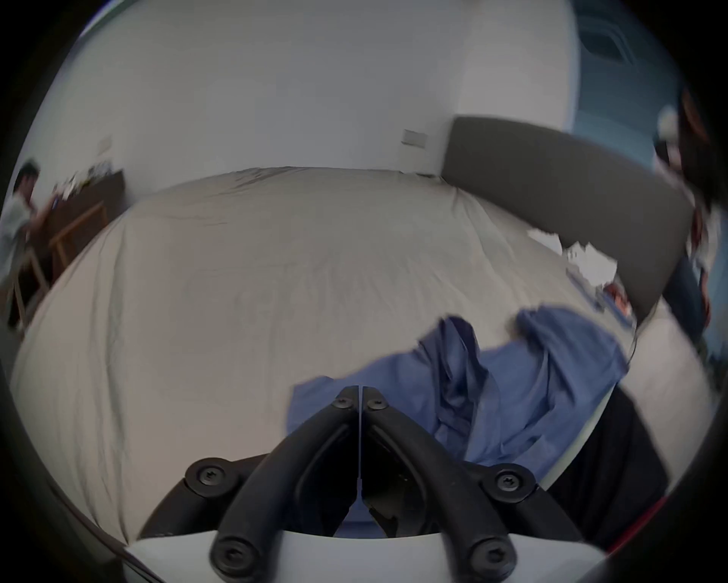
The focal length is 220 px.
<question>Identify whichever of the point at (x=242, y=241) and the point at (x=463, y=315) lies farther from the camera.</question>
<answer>point at (x=242, y=241)</answer>
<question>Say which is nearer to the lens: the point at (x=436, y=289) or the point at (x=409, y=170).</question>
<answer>point at (x=436, y=289)</answer>
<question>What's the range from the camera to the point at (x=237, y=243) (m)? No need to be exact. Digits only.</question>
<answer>0.37</answer>
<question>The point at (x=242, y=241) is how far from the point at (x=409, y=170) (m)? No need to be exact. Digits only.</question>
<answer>1.32</answer>
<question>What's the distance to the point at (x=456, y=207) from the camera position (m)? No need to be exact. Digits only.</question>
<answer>0.62</answer>
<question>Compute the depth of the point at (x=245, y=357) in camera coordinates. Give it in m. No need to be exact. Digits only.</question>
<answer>0.19</answer>
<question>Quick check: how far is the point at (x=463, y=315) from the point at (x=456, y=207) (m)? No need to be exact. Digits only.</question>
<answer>0.51</answer>
